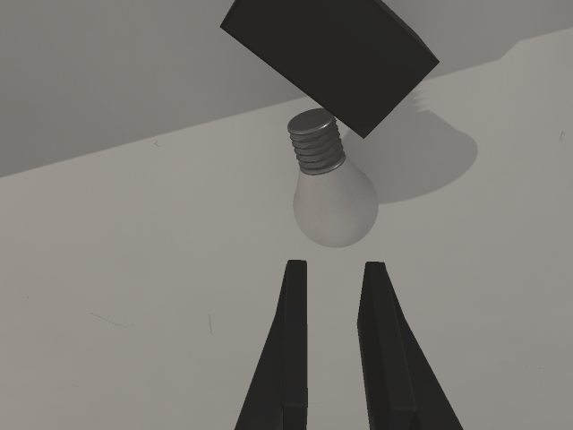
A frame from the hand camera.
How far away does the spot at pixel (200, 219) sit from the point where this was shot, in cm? 19.5 centimeters
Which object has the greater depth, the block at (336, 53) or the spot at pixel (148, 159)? the spot at pixel (148, 159)
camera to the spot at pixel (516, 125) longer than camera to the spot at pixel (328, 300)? nope
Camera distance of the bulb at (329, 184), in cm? 15.2 centimeters
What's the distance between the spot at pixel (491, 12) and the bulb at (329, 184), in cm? 7.6 centimeters
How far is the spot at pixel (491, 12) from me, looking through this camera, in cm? 14.3 centimeters
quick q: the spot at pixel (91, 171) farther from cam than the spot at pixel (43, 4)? yep
